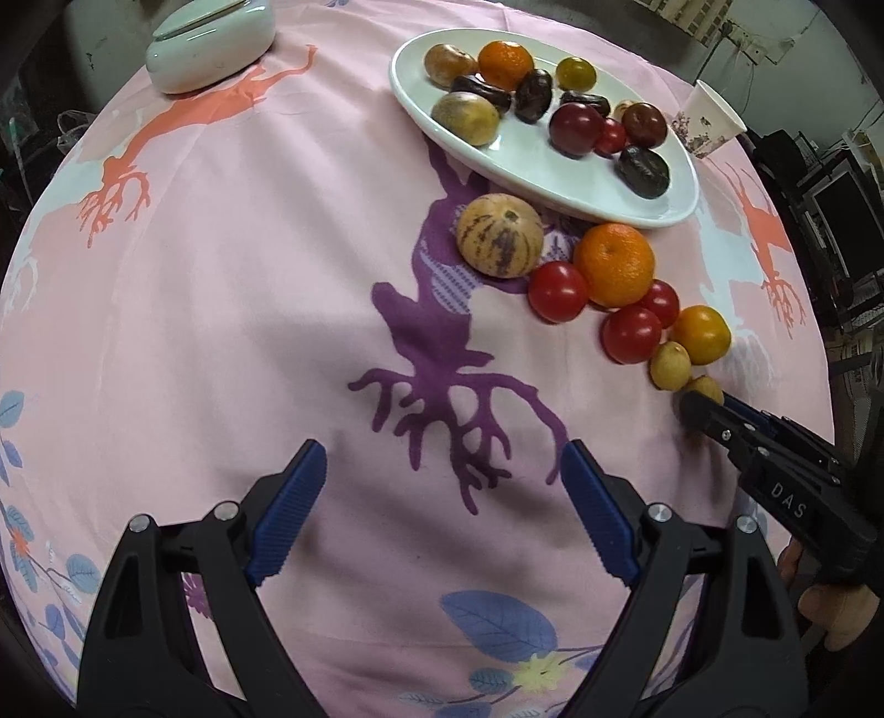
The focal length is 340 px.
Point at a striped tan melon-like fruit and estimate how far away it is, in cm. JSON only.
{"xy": [498, 233], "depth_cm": 13.8}
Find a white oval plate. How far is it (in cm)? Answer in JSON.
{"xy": [520, 160], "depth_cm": 18.9}
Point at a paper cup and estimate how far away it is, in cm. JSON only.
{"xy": [692, 125], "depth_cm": 21.7}
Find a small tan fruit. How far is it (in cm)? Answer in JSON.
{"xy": [670, 362], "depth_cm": 15.5}
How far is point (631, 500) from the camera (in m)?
0.077
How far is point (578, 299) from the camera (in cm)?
14.7
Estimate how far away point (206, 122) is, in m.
0.167
